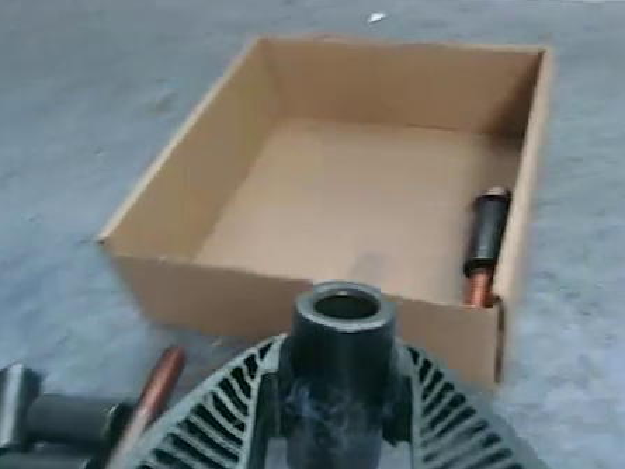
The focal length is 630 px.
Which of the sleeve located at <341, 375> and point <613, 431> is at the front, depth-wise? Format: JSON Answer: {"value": "sleeve located at <341, 375>"}
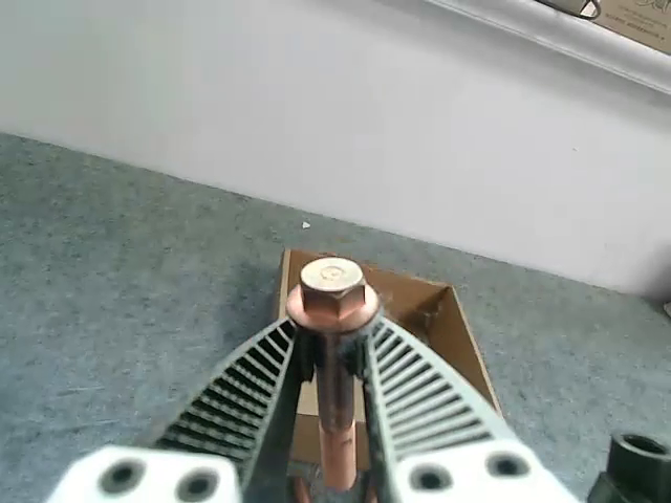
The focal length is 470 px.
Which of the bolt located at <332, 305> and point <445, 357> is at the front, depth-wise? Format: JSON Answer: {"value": "bolt located at <332, 305>"}
